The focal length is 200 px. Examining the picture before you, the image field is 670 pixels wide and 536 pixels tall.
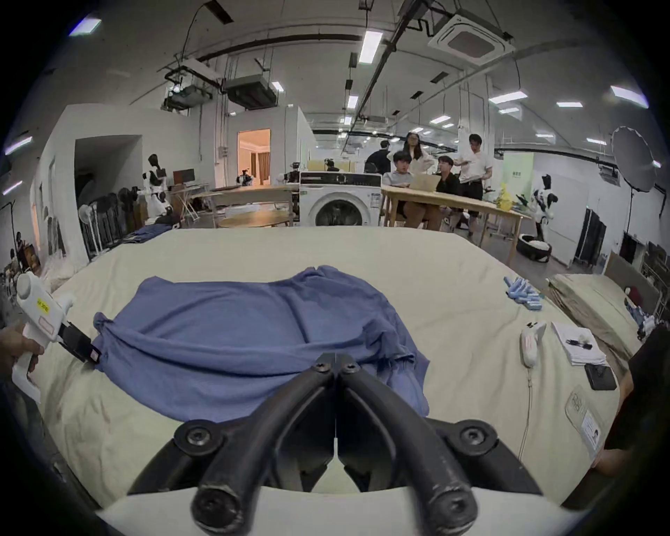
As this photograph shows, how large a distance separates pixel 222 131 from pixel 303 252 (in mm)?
6655

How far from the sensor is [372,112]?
6.590 m

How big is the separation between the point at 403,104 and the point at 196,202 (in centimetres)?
868.8

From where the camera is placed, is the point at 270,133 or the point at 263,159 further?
the point at 263,159

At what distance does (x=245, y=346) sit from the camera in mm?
275

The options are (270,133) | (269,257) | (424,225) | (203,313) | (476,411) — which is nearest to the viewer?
(476,411)

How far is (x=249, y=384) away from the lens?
220mm

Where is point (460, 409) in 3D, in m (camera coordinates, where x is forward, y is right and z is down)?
(0.184, 0.166, 0.188)

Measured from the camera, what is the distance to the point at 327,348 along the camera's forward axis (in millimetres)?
266

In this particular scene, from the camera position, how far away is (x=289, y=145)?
5.257 m

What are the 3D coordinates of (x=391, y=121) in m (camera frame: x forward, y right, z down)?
(6.747, 2.395, -6.264)

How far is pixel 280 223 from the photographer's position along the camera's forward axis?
1609 mm

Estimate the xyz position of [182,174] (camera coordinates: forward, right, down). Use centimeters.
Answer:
(377.3, -395.6, -243.7)

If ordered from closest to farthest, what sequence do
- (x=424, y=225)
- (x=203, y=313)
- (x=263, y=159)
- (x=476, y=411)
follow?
1. (x=476, y=411)
2. (x=203, y=313)
3. (x=424, y=225)
4. (x=263, y=159)

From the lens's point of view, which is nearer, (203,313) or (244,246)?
(203,313)

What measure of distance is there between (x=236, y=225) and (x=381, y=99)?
852.1 centimetres

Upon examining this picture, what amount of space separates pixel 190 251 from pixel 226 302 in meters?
0.460

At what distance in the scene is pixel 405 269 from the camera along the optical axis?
0.555 meters

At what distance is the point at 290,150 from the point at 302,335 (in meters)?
6.395

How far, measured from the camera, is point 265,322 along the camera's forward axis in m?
0.325

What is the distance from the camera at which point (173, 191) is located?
350.5 cm

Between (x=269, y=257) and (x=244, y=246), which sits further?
(x=244, y=246)

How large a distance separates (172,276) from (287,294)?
392 mm
